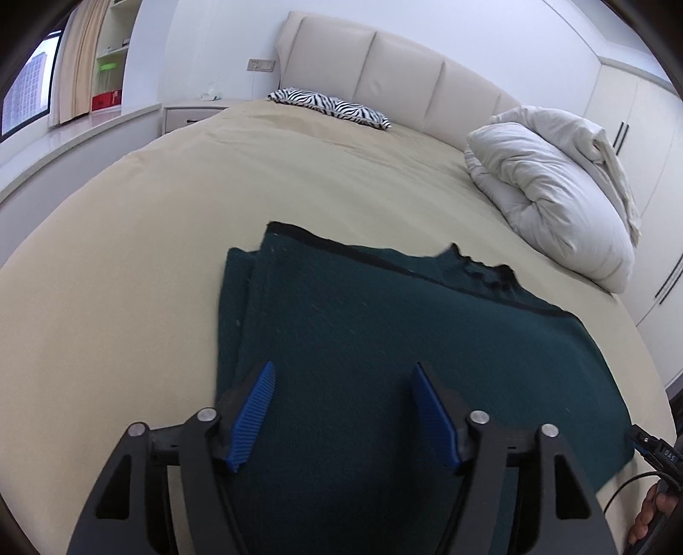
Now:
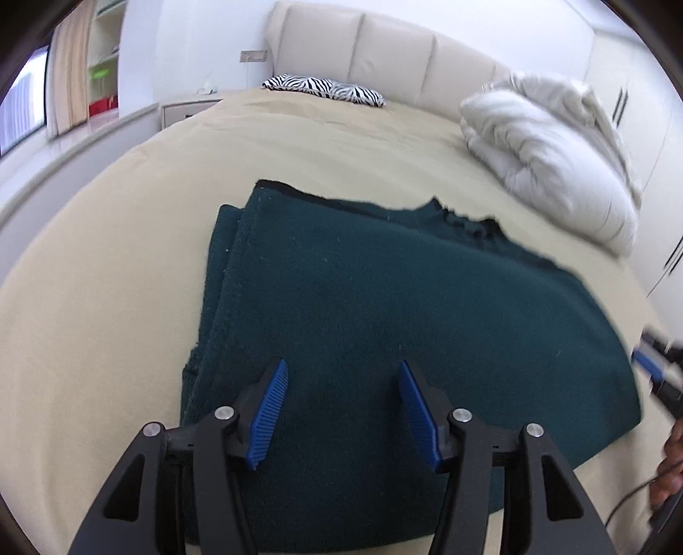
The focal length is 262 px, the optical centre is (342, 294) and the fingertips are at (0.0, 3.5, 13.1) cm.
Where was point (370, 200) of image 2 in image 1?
[389, 244]
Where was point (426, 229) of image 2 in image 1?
[447, 280]
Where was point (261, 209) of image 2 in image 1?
[275, 263]
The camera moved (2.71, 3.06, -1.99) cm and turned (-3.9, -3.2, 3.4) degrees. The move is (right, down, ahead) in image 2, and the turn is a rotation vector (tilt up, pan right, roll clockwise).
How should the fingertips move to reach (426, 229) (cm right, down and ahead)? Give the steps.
Match in image 1: (447, 280)
Lens distortion: small
Corrected for the turn = (447, 280) rotated by (3.9, 3.2, -3.4) degrees = (464, 255)
Shift in x = 464 − 426 = 38 px
Pixels from centre = 464 − 342 = 122 px
Depth = (focal length × move right − pixels from centre × move ahead) / shift = (262 × 2.71 − 122 × (-1.99)) / 38 = (710.02 − (-242.78)) / 38 = 952.8 / 38 = 25.1 cm
Right of the camera ≈ 8.6 cm
Down from the camera ≈ -6.7 cm
From the fingertips = (right, down, depth) − fingertips = (8.6, -6.7, 25.1) − (0.0, 3.5, 13.1) = (8.6, -10.2, 12.0) cm
Between the fingers? no
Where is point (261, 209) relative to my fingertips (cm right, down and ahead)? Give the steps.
Match in image 1: (275, 263)
Lens distortion: too large to triangulate
Depth by eye ≈ 19.2 cm
Right of the camera ≈ -6.4 cm
Down from the camera ≈ -6.7 cm
From the fingertips = (right, down, depth) − fingertips = (-6.4, -6.7, 19.2) − (0.0, 3.5, 13.1) = (-6.4, -10.2, 6.1) cm
Between the fingers? no
